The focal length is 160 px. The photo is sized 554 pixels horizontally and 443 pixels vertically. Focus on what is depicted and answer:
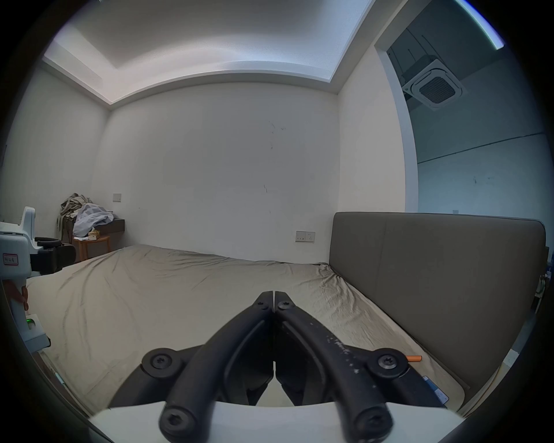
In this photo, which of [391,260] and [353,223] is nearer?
[391,260]

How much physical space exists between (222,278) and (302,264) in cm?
73.6

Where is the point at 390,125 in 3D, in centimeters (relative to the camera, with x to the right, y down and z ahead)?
(66.9, -57.0, 70.4)

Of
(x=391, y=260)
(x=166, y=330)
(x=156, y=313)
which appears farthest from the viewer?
(x=391, y=260)

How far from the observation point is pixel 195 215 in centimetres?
141.0

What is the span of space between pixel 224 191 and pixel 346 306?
1.30 meters

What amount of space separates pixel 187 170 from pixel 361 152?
1539mm

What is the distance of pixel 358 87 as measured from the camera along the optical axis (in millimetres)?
978

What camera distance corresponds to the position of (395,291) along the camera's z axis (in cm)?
56.5

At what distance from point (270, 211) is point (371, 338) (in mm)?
1205

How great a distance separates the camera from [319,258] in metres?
1.49

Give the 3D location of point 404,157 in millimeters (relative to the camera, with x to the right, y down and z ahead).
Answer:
(656, -332, 638)

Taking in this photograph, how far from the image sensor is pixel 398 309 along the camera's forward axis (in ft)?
1.71

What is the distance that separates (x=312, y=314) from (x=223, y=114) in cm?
181.4

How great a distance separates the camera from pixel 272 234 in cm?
146.0

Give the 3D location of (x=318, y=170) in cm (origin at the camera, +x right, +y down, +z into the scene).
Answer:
(38.1, -48.2, 144.7)

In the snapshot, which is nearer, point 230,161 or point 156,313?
point 156,313

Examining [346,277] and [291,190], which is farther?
[291,190]

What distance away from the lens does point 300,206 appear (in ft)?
4.78

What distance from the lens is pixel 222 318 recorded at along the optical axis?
1.902ft

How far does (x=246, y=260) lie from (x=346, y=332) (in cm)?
106.8

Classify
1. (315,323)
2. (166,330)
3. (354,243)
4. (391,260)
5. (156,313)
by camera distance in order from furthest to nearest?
1. (354,243)
2. (391,260)
3. (156,313)
4. (166,330)
5. (315,323)

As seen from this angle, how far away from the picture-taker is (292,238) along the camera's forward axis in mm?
1471
